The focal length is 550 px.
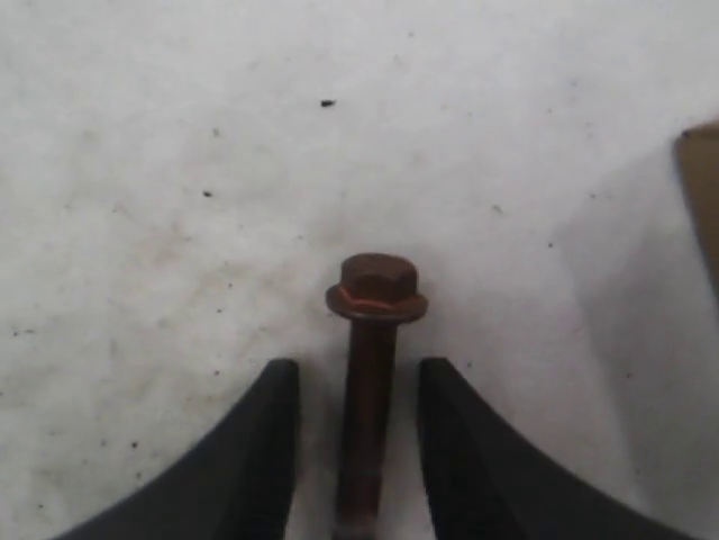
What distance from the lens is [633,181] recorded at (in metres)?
0.117

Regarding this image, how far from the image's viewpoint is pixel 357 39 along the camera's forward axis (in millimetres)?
107

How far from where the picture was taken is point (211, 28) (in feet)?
0.346

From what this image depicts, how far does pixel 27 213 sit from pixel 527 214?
0.334 feet

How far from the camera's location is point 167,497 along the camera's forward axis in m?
0.068

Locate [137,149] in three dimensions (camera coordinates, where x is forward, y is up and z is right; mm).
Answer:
(109, 19, -44)

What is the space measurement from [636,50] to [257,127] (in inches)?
3.04

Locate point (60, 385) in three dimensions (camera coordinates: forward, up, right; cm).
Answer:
(11.8, -3.0, -6.4)

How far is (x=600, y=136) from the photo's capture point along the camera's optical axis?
11.4cm

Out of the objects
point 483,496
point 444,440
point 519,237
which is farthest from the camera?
point 519,237

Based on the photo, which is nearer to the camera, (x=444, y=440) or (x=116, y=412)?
(x=444, y=440)

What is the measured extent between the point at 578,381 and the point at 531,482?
0.060 metres

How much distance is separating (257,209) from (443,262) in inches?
1.60

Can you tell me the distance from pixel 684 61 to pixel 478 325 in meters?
0.068

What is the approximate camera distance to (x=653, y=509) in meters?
0.134

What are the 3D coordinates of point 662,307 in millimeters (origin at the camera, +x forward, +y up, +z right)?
(123, -14, 67)

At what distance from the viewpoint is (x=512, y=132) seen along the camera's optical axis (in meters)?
0.113

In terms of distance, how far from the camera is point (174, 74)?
4.20 inches

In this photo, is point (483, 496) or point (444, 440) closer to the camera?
point (483, 496)

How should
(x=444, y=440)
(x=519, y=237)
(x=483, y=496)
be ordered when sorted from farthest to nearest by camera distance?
(x=519, y=237)
(x=444, y=440)
(x=483, y=496)

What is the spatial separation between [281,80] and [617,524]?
9.0cm

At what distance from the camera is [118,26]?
105 mm

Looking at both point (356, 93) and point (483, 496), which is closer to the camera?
point (483, 496)
